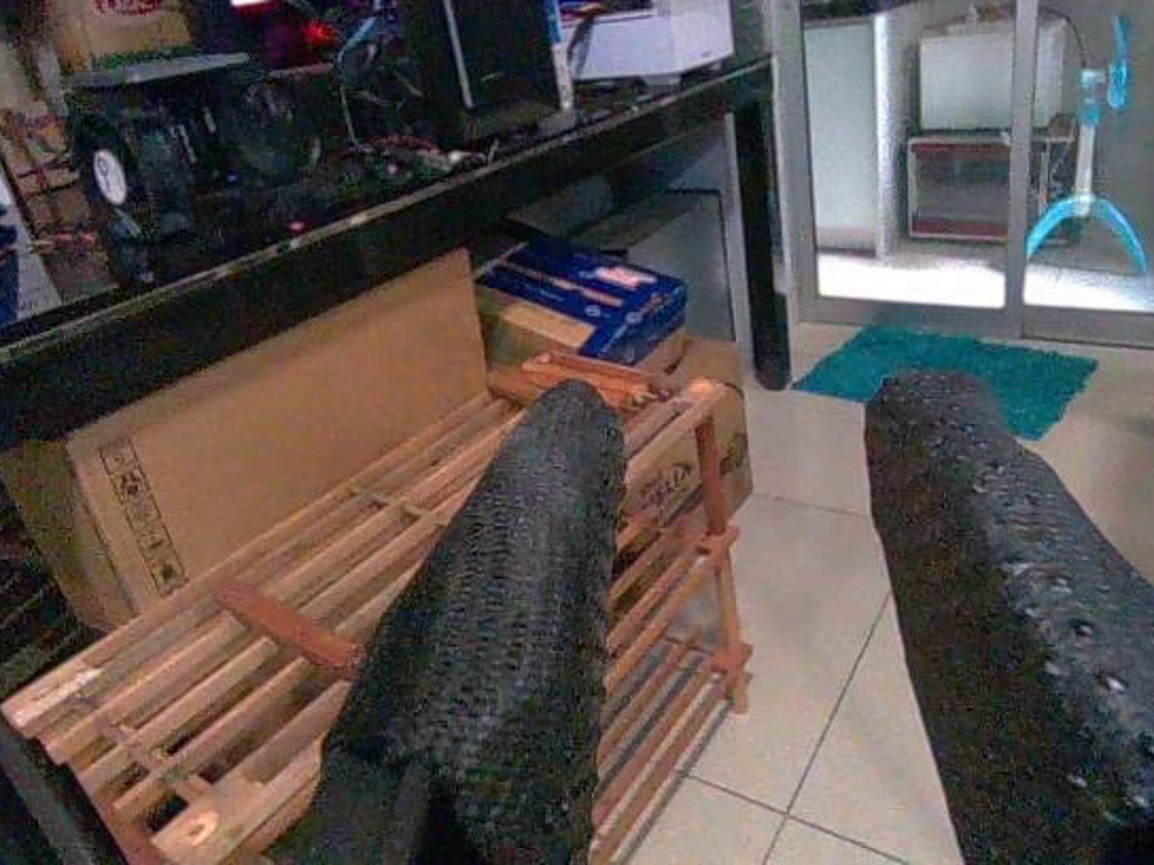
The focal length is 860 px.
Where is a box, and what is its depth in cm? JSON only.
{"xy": [132, 503], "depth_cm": 72.1}
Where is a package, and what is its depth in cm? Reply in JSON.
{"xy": [563, 297], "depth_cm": 116.5}
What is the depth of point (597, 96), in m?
1.310
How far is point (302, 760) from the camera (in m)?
0.536
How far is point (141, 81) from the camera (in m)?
0.892
